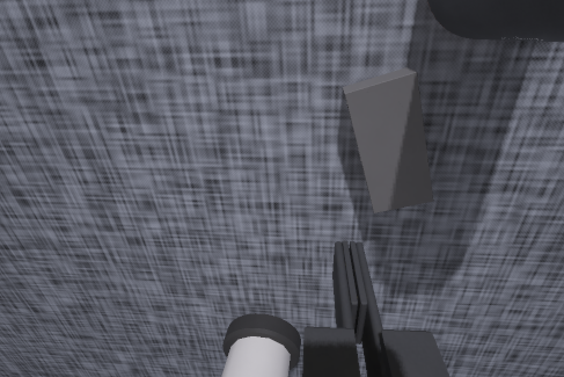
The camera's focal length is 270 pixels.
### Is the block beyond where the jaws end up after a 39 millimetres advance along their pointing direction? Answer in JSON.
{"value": true}

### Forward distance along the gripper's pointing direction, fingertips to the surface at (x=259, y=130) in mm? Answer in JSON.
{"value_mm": 111}

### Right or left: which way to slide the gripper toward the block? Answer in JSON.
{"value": "right"}

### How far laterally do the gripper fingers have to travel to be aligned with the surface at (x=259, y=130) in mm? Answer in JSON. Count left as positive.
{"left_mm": 55}

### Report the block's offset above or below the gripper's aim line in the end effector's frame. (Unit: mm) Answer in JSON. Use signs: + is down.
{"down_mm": -24}

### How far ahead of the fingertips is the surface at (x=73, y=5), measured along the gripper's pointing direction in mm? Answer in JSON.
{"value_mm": 115}

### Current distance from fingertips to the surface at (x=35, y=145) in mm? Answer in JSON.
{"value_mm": 278}

